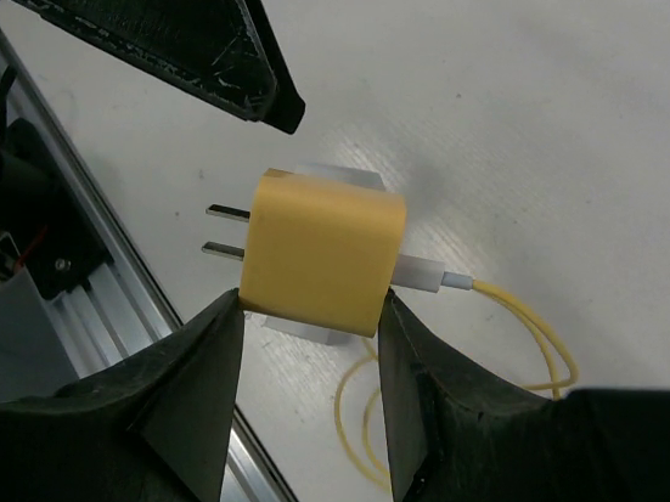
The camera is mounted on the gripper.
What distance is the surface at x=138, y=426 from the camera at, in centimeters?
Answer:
6.7
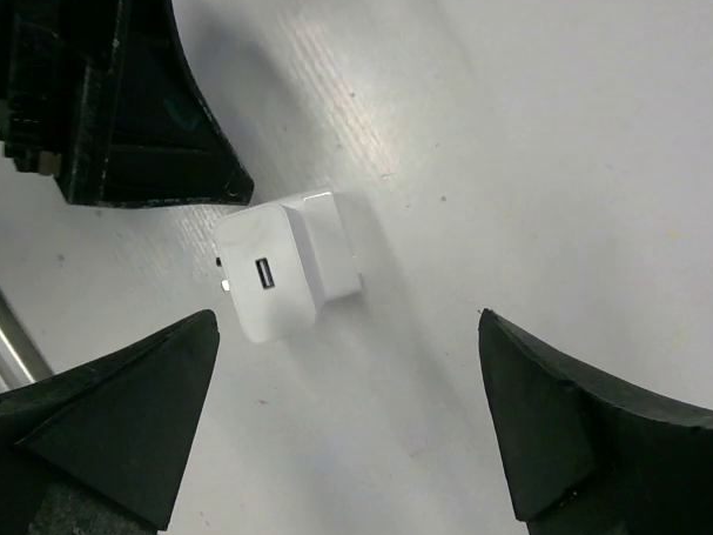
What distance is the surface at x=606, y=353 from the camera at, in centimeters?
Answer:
30.5
